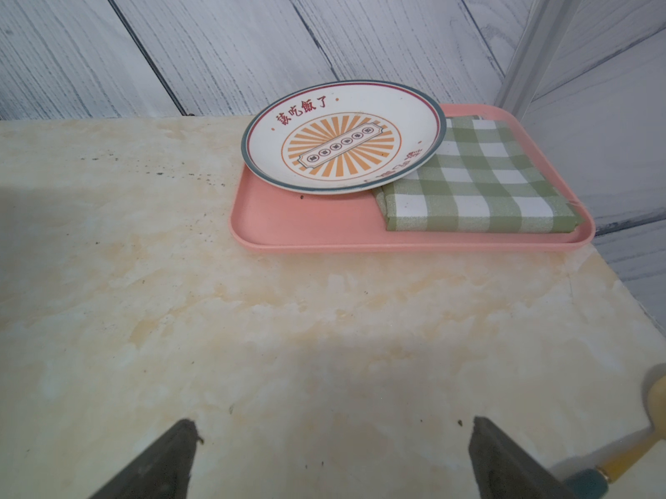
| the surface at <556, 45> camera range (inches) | 12 |
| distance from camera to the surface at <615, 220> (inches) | 10 |
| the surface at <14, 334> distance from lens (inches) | 7 |
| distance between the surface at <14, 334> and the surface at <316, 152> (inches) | 10 |
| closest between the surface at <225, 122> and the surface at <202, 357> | surface at <202, 357> |
